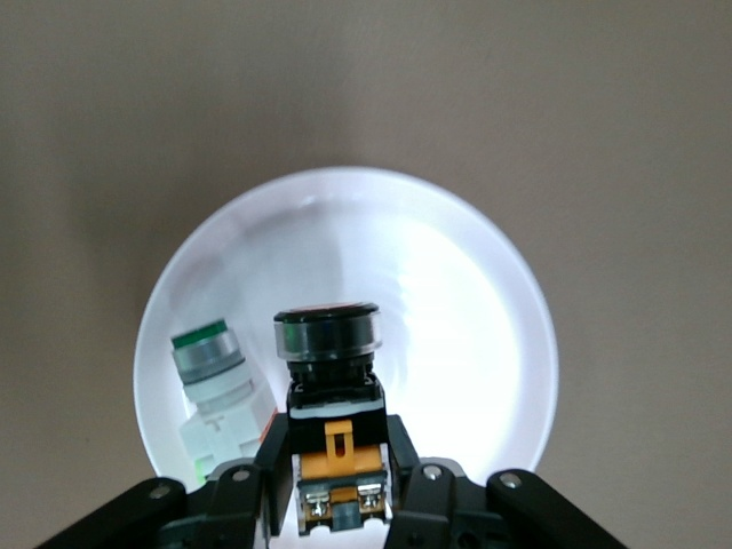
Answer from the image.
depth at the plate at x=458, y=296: 20 cm
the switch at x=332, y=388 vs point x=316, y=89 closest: the switch at x=332, y=388
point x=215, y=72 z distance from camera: 20 cm
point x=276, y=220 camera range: 19 cm
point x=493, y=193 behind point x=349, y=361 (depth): 8 cm
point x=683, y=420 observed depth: 22 cm
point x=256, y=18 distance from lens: 20 cm
